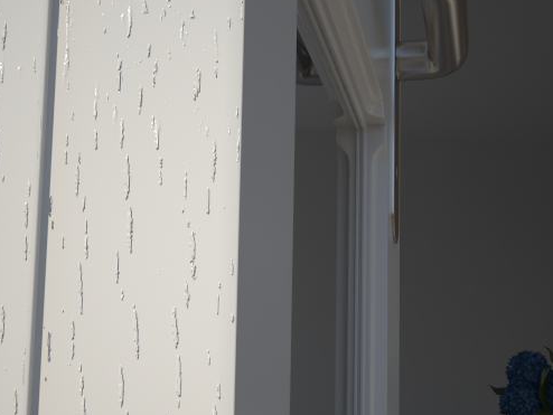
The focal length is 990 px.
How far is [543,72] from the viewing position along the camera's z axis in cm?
486

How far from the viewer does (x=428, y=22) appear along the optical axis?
0.72 m

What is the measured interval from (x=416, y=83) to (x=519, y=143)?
1171mm

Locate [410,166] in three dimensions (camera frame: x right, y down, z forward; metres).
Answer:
(0.77, -0.24, 5.79)

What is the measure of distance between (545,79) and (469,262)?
121 centimetres

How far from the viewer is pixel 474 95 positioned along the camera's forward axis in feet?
17.0

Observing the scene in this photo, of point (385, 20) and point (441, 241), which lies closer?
point (385, 20)

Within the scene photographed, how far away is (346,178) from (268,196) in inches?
16.1

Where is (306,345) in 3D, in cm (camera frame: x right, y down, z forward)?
(16, 76, 546)

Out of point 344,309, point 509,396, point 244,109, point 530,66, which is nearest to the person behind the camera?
point 244,109

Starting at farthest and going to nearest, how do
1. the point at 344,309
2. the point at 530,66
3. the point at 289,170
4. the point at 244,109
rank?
the point at 530,66
the point at 344,309
the point at 289,170
the point at 244,109

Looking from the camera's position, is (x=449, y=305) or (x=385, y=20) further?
(x=449, y=305)

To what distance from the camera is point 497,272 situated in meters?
5.71

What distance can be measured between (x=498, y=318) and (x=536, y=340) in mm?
258

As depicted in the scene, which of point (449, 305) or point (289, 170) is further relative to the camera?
point (449, 305)

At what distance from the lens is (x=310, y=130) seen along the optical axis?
5753mm

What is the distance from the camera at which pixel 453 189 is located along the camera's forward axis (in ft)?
19.0

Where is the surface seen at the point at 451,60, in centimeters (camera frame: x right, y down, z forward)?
(13, -11, 77)

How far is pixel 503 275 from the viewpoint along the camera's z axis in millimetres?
5710

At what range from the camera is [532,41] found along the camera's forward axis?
14.8ft

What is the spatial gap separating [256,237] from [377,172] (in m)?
0.43

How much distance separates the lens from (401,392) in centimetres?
547

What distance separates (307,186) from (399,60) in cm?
488
